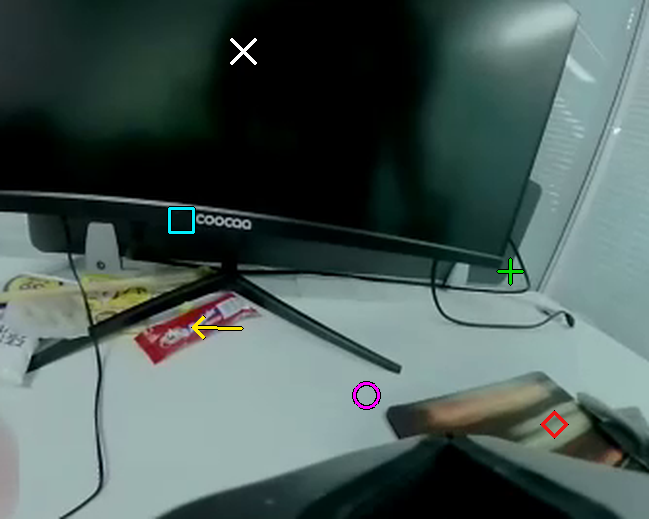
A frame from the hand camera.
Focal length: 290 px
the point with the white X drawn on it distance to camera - 21.3 cm
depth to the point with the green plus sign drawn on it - 59.5 cm
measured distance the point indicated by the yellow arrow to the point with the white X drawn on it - 23.0 cm
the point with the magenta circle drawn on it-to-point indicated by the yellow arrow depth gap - 4.0 cm
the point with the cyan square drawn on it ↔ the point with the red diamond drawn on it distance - 38.9 cm
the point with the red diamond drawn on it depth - 19.9 cm
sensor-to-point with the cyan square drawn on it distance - 24.7 cm
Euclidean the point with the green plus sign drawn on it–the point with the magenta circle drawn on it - 54.4 cm
